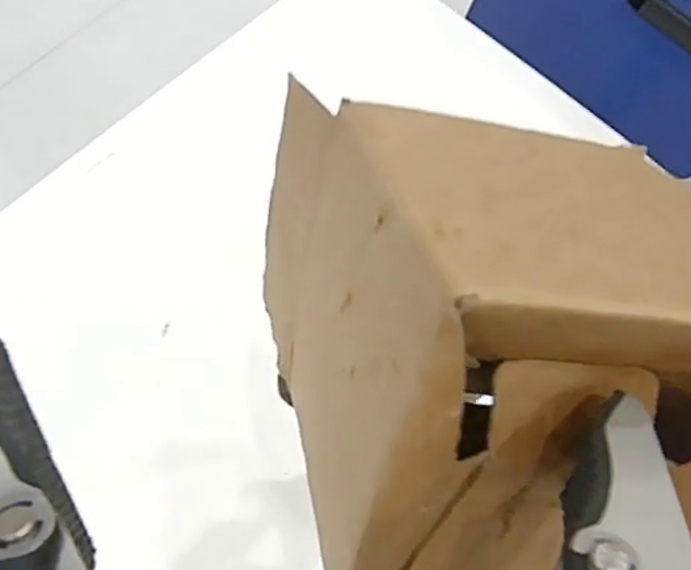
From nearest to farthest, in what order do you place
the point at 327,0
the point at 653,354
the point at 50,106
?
the point at 653,354
the point at 327,0
the point at 50,106

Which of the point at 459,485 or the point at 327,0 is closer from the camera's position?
the point at 459,485

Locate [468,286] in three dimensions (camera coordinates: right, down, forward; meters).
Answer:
(0.020, 0.000, 0.107)

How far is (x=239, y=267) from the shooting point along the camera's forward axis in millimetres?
474

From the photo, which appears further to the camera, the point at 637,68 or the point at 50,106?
the point at 50,106

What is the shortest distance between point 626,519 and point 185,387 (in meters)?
0.364

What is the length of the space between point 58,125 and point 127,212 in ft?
3.284

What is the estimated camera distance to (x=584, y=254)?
0.125 m

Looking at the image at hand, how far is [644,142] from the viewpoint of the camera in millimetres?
689

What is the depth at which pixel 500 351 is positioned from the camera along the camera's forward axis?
11.1 centimetres

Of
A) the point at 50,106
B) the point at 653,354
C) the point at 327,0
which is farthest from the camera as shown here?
the point at 50,106

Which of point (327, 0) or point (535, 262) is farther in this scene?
point (327, 0)

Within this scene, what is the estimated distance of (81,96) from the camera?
1377mm

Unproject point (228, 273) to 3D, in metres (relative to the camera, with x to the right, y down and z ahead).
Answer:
(-0.087, -0.008, 0.470)

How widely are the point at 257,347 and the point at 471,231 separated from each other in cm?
33.9

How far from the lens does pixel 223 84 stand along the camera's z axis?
552 mm

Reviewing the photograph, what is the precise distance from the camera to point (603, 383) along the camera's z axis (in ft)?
0.395

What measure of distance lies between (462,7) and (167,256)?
5.123 feet

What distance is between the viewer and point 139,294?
17.59 inches

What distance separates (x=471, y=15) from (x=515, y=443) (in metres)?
0.705

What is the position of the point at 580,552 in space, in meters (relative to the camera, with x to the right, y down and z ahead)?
(0.034, 0.038, 0.087)

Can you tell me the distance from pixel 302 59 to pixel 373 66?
6.5 centimetres

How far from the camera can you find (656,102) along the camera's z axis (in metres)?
0.662
